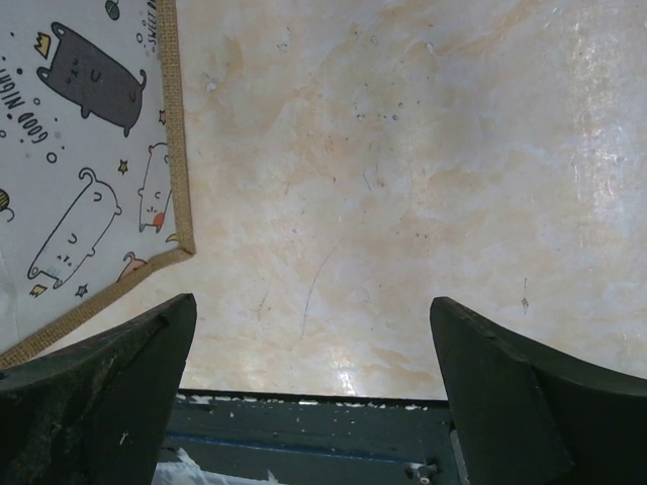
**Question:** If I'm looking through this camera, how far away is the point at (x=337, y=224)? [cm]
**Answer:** about 27.1 centimetres

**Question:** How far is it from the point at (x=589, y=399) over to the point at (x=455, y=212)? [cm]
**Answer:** about 18.6 centimetres

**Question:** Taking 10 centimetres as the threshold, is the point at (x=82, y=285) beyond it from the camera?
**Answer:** yes

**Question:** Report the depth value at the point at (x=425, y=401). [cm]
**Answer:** about 31.4 centimetres

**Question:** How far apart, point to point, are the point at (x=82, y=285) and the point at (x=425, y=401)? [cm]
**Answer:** about 26.0 centimetres

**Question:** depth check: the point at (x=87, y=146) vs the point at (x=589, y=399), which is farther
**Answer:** the point at (x=87, y=146)

